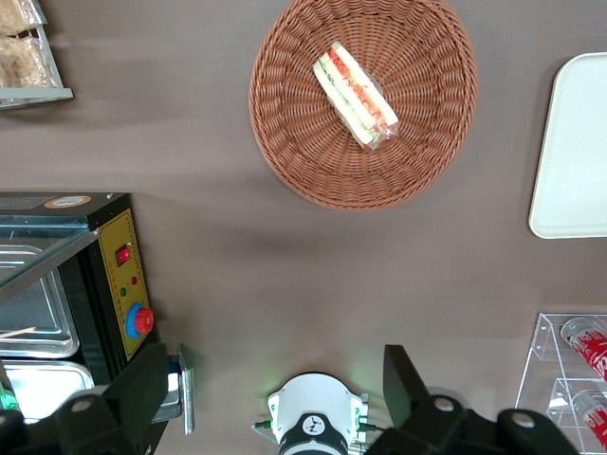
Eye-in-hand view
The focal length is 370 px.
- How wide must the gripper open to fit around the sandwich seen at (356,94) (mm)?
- 51 millimeters
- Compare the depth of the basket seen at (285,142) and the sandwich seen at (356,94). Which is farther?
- The basket
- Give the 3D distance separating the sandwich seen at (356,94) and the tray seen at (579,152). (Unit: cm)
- 35.8 centimeters
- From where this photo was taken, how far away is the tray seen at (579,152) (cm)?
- 53.8 centimeters
